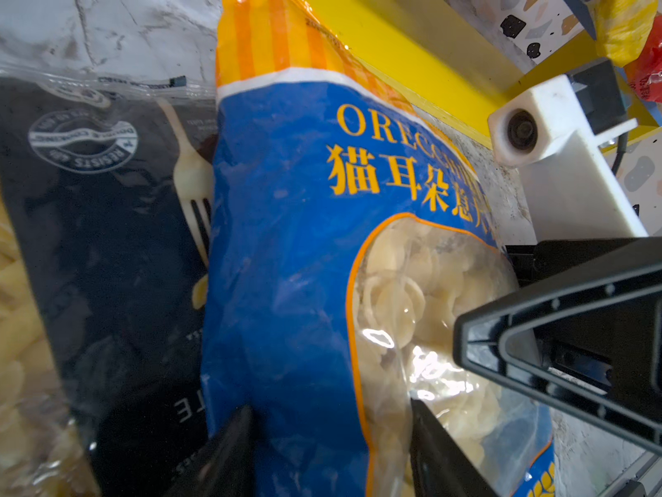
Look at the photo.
### Need depth of the dark navy plastic bag at pixel (104,258) from the camera. Roughly is fine.
~4 in

### Taking 3 in as the threshold, is the point at (148,25) beyond it from the camera? (Y/N)
Y

### If I'm looking through this camera, how far away is the wide blue-and-orange plastic orecchiette bag at pixel (284,258)? Roughly is fine.
~3 in

### How far does the point at (389,288) lie from the point of view of this shot? Roughly is fine.
~3 in

### camera to the point at (238,21) longer than camera to the point at (125,364)? (Y/N)
Y

### How far does the camera sit from the point at (382,167)? Roughly is fine.
~4 in

